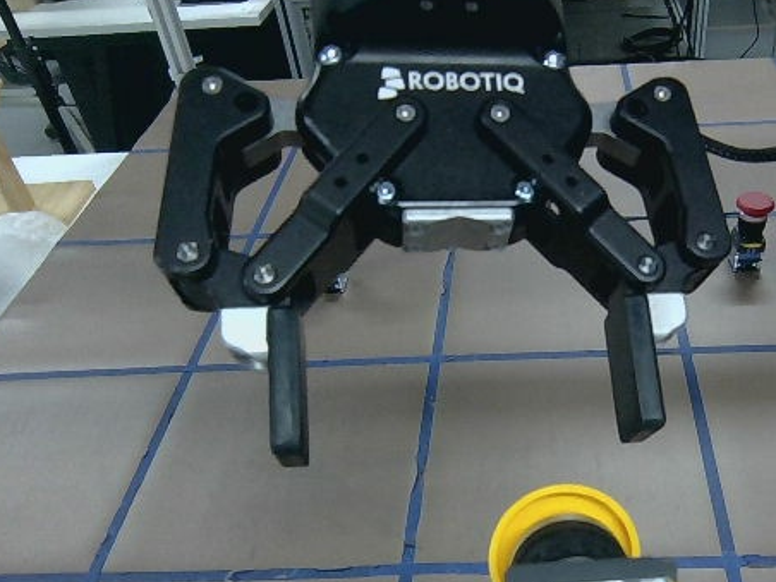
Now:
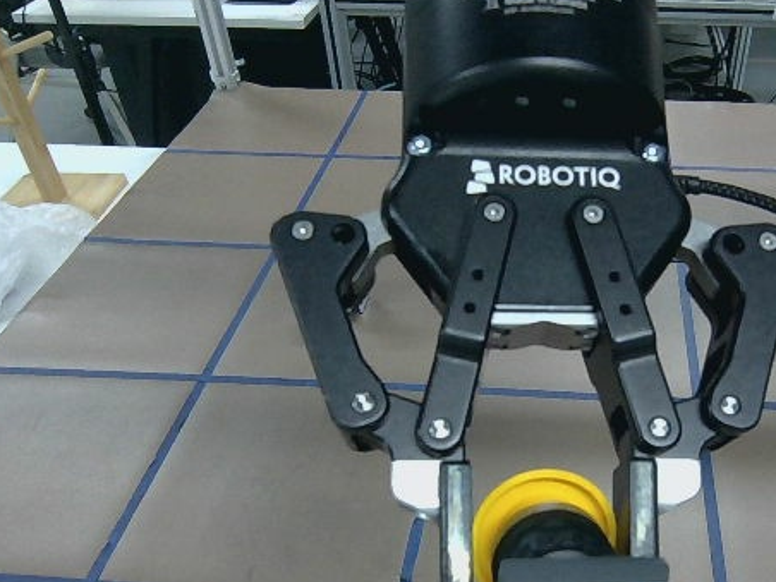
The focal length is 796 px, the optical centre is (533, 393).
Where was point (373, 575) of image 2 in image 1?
[376, 543]
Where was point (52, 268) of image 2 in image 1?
[25, 276]
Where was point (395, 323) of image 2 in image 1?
[376, 298]
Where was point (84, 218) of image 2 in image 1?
[55, 225]
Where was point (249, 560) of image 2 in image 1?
[251, 540]
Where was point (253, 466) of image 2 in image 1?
[246, 449]
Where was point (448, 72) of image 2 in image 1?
moved
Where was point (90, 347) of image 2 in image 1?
[71, 349]
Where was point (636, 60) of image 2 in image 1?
moved
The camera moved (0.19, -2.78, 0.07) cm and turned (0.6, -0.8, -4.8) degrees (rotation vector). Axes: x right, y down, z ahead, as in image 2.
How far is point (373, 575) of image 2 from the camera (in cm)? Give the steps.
Match in image 1: (376, 543)
Lens distortion: small
With the camera's turn undone = (376, 543) rotated by (-0.6, 0.8, 4.8) degrees = (375, 538)
Disparity in y = 538 - 575 = -37 px
Pixels from centre = 538 - 393 = 145 px
Depth = (focal length · move down - pixels from centre · move ahead) / disparity = (796 · (-2.78) - 145 · 0.07) / (-37) = (-2212.88 - 10.15) / (-37) = -2223.03 / (-37) = 60.1 cm
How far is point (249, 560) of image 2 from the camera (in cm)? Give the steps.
Match in image 1: (251, 540)
Lens distortion: small
With the camera's turn undone = (251, 540) rotated by (-0.6, 0.8, 4.8) degrees = (251, 524)
Disparity in y = 524 - 560 = -36 px
Pixels from centre = 524 - 393 = 131 px
Depth = (focal length · move down - pixels from centre · move ahead) / disparity = (796 · (-2.78) - 131 · 0.07) / (-36) = (-2212.88 - 9.17) / (-36) = -2222.05 / (-36) = 61.7 cm
